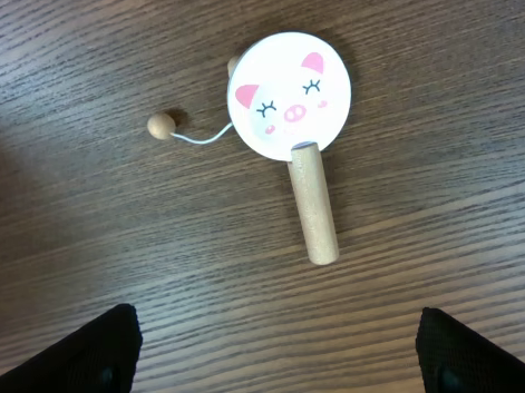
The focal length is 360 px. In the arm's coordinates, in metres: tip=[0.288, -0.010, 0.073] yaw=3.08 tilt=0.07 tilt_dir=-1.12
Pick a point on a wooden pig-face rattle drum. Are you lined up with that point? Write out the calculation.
Wooden pig-face rattle drum: at (289, 80)
Going straight down, the gripper lands at: (284, 199)
Error right in the image ≈ 0.002 m
Error up in the image ≈ 0.056 m
Image right, in the arm's axes = (cos(yaw), sin(yaw)) = (cos(3.08), sin(3.08)) = (-0.998, 0.062)
Image up, in the arm's axes = (-sin(yaw), cos(yaw)) = (-0.062, -0.998)
Move = error right × image right + error up × image up = 0.002 × (-0.998, 0.062) + 0.056 × (-0.062, -0.998) = (-0.005, -0.056) m
Target = tip + move = (0.288, -0.010) + (-0.005, -0.056) = (0.283, -0.066) m
Length of the move = √((-0.005)² + (-0.056)²) = 0.056 m
Lined up (within 0.02 m)? 0.056 ≥ 0.02, so no
